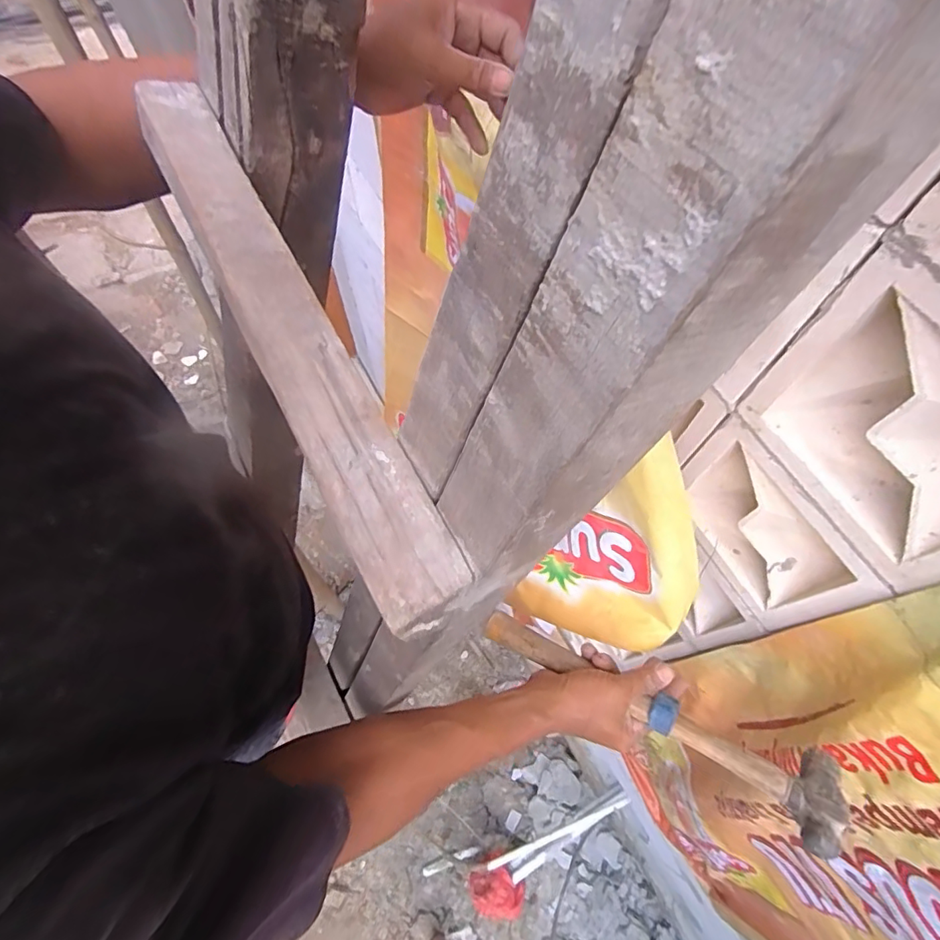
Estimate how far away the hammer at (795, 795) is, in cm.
49.1
